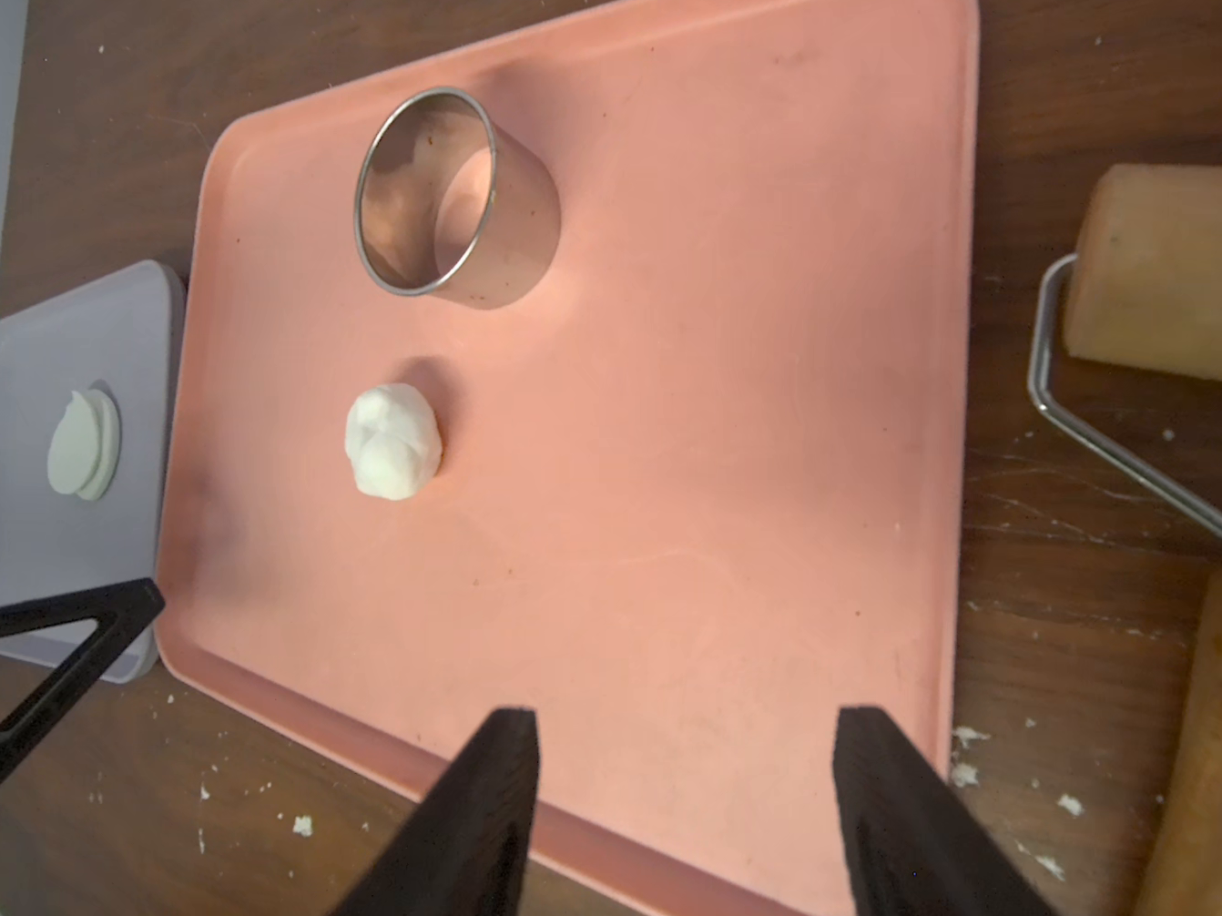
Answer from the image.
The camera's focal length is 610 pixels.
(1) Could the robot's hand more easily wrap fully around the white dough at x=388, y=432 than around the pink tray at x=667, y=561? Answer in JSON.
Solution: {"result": "yes"}
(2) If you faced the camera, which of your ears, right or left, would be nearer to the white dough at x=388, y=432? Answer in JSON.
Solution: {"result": "right"}
